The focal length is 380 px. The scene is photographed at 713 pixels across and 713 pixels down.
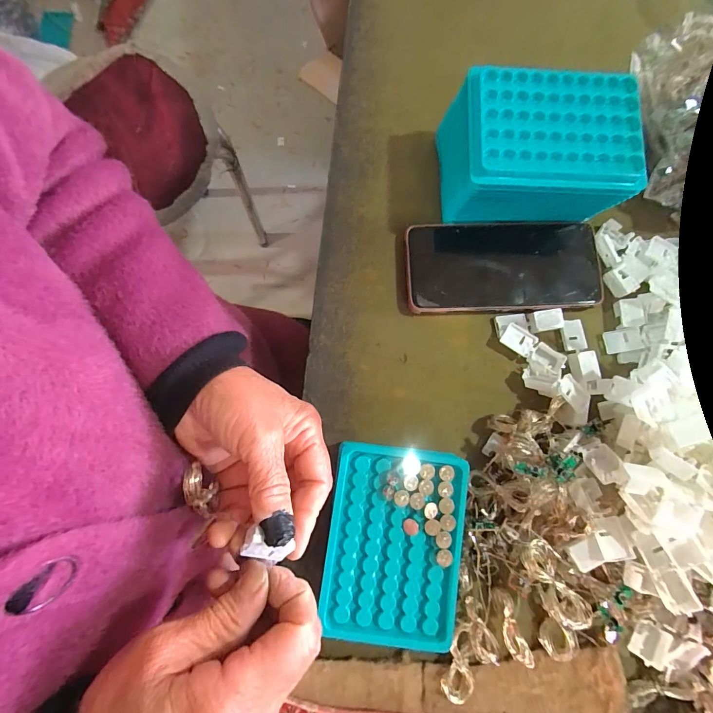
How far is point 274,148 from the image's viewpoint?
43.71 inches

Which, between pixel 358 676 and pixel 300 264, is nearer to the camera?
pixel 358 676

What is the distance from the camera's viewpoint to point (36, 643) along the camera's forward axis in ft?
0.593

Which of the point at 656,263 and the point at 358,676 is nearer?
the point at 358,676

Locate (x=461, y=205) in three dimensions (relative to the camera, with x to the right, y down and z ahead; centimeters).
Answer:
(8.4, -12.0, 30.3)

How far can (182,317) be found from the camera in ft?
0.796

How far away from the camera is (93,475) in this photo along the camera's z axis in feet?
0.642

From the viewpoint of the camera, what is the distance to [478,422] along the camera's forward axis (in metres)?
0.318

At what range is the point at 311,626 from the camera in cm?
19.3

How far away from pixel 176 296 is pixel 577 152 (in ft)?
0.981

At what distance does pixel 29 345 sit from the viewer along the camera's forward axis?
16.1 centimetres

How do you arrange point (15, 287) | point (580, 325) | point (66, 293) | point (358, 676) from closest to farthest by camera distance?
point (15, 287) < point (66, 293) < point (358, 676) < point (580, 325)

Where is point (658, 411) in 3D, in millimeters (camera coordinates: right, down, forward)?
(211, 38, 265)

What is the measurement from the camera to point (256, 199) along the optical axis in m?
1.067

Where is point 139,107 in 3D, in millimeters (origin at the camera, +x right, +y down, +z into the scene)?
(-344, -394, 602)

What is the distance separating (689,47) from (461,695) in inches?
21.31

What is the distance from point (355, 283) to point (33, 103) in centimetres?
23.3

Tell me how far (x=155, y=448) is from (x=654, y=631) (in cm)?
37.2

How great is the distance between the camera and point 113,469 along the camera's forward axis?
203 millimetres

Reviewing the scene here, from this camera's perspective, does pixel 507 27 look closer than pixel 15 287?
No

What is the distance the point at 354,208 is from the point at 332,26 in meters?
0.900

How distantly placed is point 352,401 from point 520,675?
23.8 cm

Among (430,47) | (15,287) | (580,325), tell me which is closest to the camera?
(15,287)
